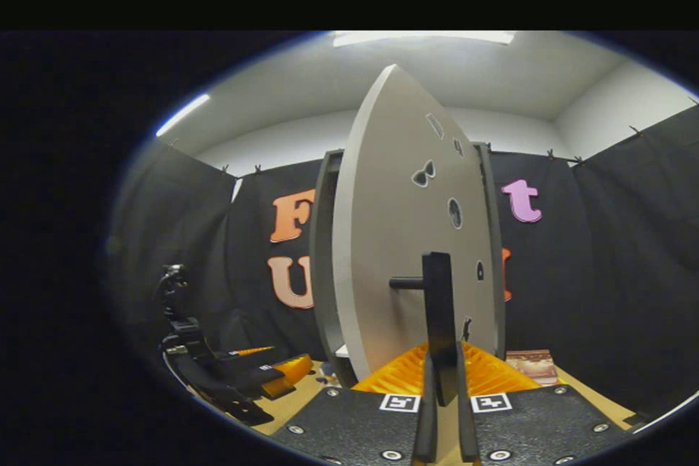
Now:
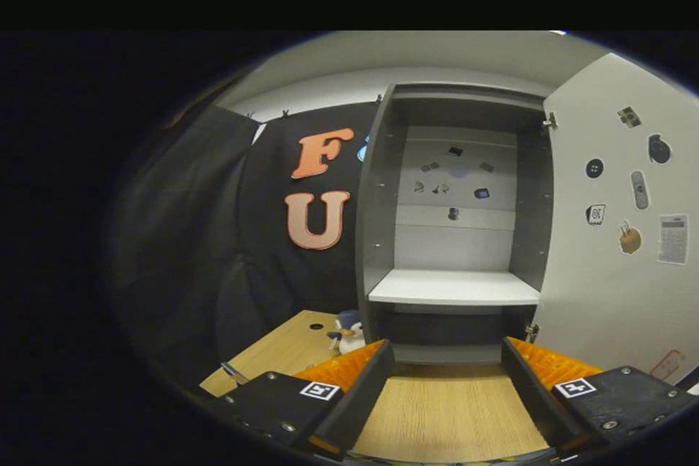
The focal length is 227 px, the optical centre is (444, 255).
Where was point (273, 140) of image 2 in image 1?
[250, 199]
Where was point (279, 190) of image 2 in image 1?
[262, 252]
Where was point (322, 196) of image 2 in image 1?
[299, 260]
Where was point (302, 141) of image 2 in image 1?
[276, 203]
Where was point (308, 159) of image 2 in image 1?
[283, 222]
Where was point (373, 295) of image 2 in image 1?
[338, 351]
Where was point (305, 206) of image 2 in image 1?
[285, 269]
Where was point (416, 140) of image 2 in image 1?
hidden
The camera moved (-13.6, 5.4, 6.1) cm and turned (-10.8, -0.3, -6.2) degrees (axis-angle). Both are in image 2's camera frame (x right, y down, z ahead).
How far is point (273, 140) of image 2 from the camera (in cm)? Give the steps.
Match in image 1: (250, 199)
Lens distortion: too large to triangulate
Depth by eye ≈ 67.0 cm
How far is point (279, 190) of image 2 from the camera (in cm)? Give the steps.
Match in image 1: (262, 252)
Lens distortion: too large to triangulate
Depth by eye ≈ 75.9 cm
